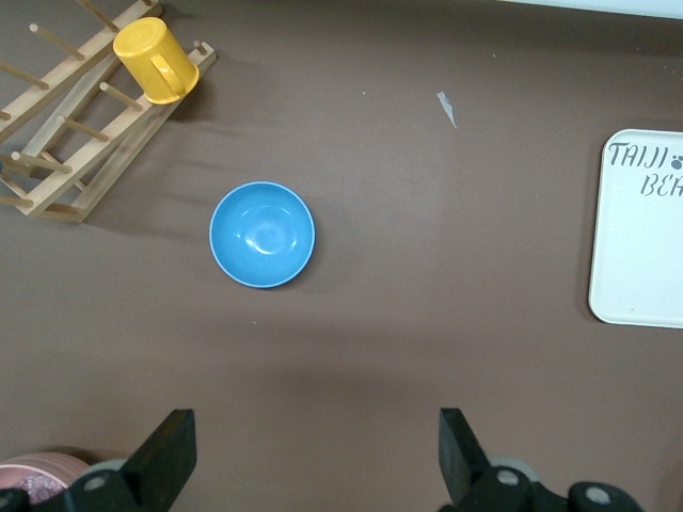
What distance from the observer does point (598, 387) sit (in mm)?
573

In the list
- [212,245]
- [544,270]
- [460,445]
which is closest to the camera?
[460,445]

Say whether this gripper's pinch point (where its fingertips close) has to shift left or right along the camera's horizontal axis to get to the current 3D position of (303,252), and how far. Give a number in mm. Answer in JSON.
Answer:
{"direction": "left", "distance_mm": 45}

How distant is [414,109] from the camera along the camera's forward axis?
0.57m

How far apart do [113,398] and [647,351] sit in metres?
0.76

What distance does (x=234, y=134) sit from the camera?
573 millimetres

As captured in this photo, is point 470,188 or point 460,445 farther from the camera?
point 470,188

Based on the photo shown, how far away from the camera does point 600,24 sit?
556 mm

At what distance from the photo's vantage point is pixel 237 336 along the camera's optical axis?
58.2 centimetres

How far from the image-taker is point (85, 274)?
58.5 centimetres

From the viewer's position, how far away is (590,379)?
1.880ft

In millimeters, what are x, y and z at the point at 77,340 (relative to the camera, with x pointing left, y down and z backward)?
(384, 115, -588)

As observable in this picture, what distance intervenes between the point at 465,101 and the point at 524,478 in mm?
549

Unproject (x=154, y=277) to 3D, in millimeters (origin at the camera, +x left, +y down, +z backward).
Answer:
(270, 24, -582)

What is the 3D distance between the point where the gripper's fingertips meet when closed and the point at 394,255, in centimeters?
42.2

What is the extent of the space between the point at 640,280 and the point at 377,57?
0.47 metres

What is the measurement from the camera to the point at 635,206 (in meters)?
0.56

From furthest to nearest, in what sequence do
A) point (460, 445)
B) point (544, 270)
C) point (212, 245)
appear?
point (544, 270) > point (212, 245) > point (460, 445)

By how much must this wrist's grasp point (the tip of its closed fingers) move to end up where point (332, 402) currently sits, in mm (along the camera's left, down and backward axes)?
(7, 138, -418)

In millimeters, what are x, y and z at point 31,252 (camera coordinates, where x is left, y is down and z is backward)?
(448, -12, -586)

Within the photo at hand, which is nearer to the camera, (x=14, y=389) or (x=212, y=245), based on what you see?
(x=212, y=245)

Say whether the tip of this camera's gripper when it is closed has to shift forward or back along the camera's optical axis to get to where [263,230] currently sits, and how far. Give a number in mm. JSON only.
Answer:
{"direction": "forward", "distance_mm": 399}

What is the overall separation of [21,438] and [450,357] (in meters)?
0.63

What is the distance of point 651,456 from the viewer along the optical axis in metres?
0.57

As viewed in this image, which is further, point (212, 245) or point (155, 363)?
point (155, 363)

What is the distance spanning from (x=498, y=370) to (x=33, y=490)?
65.3 centimetres

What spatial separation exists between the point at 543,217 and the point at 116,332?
24.47 inches
